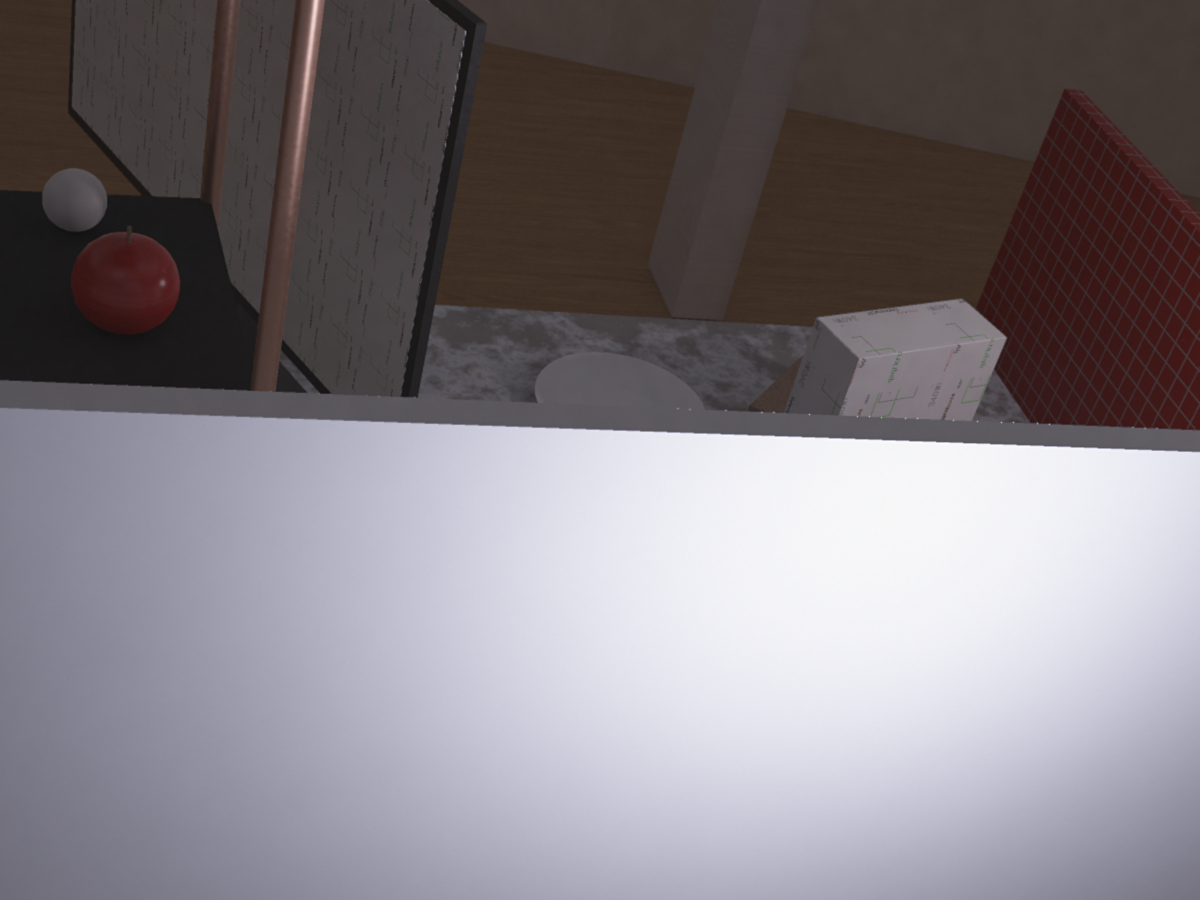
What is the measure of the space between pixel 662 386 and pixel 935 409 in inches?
11.18

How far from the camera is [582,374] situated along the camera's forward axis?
5.275 ft

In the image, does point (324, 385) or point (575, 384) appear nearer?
point (324, 385)

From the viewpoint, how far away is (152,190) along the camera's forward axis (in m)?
1.440

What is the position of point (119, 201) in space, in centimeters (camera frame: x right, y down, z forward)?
(-32.1, -16.6, 114.6)

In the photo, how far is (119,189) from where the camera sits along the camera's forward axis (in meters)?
3.067

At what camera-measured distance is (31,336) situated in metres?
1.006

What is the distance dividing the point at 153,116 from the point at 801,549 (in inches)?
30.34

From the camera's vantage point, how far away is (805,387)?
1.415 m

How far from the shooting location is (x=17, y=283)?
104.5cm

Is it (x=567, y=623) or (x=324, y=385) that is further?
(x=324, y=385)

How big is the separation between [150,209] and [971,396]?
0.700 m

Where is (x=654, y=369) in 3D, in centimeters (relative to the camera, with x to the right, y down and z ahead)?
(5.2, -7.6, 162.9)

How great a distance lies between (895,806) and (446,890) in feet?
0.907

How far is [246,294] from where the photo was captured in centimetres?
134.6

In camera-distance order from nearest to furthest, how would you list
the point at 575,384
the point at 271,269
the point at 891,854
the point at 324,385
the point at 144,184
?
the point at 271,269, the point at 891,854, the point at 324,385, the point at 144,184, the point at 575,384

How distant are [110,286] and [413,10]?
26.0 cm

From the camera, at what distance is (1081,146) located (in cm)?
166.0

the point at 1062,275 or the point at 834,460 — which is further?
the point at 1062,275

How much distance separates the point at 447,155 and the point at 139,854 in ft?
1.509

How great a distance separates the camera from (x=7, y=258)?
1.065 meters

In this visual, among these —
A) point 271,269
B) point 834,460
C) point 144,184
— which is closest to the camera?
point 834,460

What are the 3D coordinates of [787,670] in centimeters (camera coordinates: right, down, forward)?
(10.3, 12.2, 94.6)
